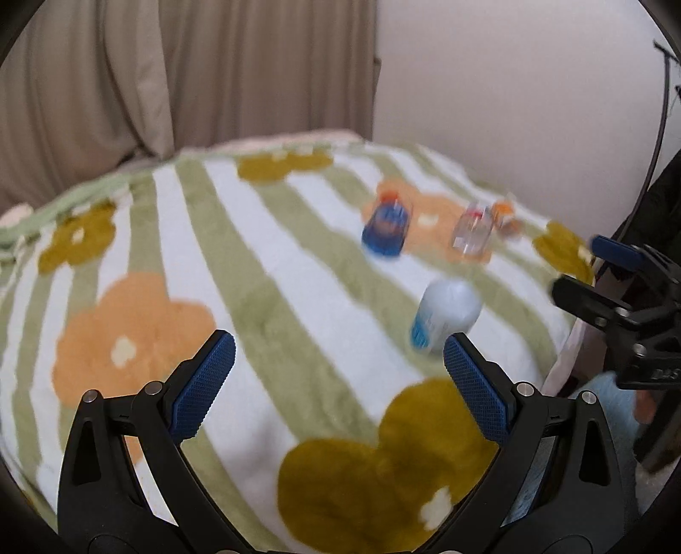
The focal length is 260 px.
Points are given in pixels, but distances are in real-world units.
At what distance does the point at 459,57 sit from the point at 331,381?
39.58 inches

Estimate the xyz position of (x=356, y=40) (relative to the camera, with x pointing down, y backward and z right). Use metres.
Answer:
(-0.977, -0.828, 0.074)

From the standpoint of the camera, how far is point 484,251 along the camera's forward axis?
0.402m

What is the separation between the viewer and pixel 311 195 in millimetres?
499

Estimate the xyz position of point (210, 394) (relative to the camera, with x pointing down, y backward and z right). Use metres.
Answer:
(0.050, -0.083, -0.049)

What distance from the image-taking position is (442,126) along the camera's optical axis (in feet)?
2.714

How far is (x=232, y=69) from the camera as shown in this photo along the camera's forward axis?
2.156 feet

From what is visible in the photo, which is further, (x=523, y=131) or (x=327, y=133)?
(x=327, y=133)

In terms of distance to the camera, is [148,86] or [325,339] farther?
[148,86]

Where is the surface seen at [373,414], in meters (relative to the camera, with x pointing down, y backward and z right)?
(0.135, -0.210, 0.032)

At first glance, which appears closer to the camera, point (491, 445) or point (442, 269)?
point (491, 445)

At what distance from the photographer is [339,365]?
0.245 meters

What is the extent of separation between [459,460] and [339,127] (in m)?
1.227

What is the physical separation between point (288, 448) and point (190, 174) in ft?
1.980

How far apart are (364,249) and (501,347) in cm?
24.2

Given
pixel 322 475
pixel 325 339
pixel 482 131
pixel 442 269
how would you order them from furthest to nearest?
1. pixel 482 131
2. pixel 442 269
3. pixel 325 339
4. pixel 322 475

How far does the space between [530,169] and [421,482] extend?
0.846m

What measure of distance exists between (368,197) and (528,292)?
345mm

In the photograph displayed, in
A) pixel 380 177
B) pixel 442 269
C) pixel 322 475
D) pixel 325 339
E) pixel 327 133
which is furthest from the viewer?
pixel 327 133

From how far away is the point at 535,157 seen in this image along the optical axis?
585 millimetres

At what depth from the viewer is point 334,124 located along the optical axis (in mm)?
1066

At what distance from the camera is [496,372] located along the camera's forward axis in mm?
76

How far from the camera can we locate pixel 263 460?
0.539 feet
